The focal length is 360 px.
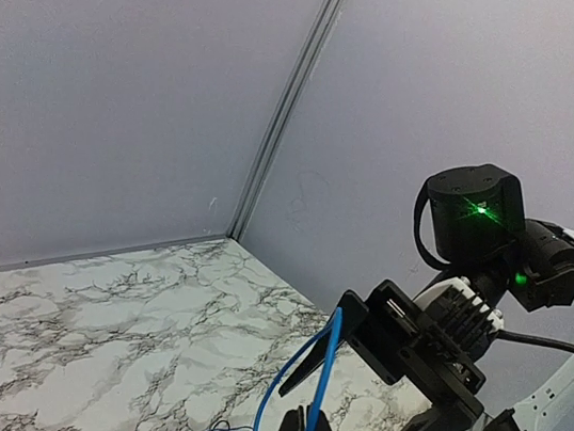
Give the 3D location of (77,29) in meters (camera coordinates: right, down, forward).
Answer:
(-0.308, -0.276, 0.422)

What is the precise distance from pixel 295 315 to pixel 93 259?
1.357ft

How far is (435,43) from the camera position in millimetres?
644

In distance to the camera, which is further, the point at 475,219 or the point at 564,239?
the point at 564,239

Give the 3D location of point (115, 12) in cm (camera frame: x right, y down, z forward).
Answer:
(-26.3, -31.3, 45.2)

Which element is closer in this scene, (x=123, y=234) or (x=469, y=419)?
(x=469, y=419)

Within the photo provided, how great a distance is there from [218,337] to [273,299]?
0.195m

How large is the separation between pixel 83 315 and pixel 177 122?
1.277ft

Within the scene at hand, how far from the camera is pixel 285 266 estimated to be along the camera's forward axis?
0.893 m

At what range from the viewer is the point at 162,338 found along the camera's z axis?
1.680ft

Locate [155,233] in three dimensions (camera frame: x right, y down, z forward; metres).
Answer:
(-0.289, 0.036, 0.754)

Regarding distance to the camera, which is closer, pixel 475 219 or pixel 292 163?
pixel 475 219

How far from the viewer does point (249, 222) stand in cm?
96.0

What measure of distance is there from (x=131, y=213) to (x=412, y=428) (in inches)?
25.11

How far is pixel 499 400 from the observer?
588mm

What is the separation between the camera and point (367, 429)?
48.2 cm

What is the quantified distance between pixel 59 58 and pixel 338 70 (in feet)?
1.921

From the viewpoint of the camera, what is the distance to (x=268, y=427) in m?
0.433

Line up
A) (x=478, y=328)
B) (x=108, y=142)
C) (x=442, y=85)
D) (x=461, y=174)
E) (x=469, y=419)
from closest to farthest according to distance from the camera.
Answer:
(x=478, y=328) → (x=469, y=419) → (x=461, y=174) → (x=108, y=142) → (x=442, y=85)

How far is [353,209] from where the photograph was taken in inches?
30.69

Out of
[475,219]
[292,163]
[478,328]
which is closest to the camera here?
[478,328]

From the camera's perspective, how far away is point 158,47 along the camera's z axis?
1.780ft

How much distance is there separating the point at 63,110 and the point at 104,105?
72 millimetres
